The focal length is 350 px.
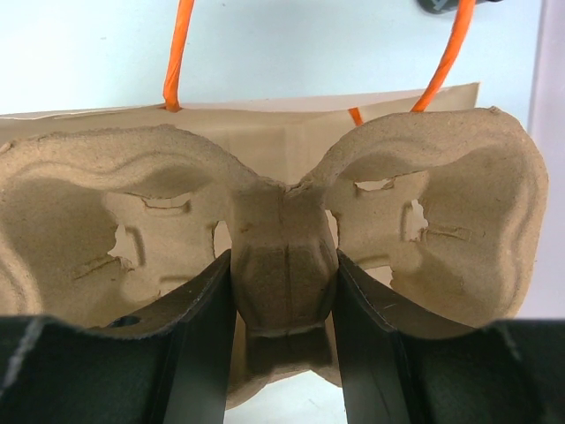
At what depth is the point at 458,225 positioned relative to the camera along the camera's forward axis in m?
0.159

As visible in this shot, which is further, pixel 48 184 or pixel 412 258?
pixel 412 258

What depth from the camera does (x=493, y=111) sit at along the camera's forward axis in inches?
4.80

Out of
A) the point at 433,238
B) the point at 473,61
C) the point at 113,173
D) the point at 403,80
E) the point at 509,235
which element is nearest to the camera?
the point at 113,173

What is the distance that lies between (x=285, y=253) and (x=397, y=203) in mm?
74

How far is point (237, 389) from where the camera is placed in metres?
0.121

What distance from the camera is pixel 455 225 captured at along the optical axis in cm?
16.0

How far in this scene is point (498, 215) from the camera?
0.471ft

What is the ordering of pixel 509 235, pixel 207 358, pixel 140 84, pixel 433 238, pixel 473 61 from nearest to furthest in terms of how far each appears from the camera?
1. pixel 207 358
2. pixel 509 235
3. pixel 433 238
4. pixel 140 84
5. pixel 473 61

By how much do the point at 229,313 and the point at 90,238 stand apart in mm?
76

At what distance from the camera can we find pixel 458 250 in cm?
16.0

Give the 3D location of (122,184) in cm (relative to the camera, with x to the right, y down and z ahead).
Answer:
(-5.4, -1.0, 11.4)

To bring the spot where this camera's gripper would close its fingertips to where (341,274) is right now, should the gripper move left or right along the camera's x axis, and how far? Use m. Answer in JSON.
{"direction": "right", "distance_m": 0.019}

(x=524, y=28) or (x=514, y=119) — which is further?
(x=524, y=28)

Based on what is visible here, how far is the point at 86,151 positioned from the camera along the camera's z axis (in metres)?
0.107

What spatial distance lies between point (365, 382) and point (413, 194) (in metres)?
0.107

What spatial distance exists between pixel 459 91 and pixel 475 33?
0.081 m

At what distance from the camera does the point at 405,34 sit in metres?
0.439

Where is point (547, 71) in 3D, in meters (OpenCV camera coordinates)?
(0.413, -0.227, 0.539)

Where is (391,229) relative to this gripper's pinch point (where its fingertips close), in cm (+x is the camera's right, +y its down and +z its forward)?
(5.2, -1.0, 1.7)

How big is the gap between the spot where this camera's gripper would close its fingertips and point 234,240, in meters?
0.036

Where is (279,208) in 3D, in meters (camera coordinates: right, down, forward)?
(-0.002, -0.002, 0.115)

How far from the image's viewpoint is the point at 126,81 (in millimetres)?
339

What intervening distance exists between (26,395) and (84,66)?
0.372 meters

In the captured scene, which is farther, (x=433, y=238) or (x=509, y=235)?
(x=433, y=238)

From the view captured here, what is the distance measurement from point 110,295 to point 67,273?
22 millimetres

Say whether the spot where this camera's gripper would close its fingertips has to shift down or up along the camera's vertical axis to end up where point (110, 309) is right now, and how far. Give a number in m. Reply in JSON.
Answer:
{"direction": "down", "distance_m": 0.026}
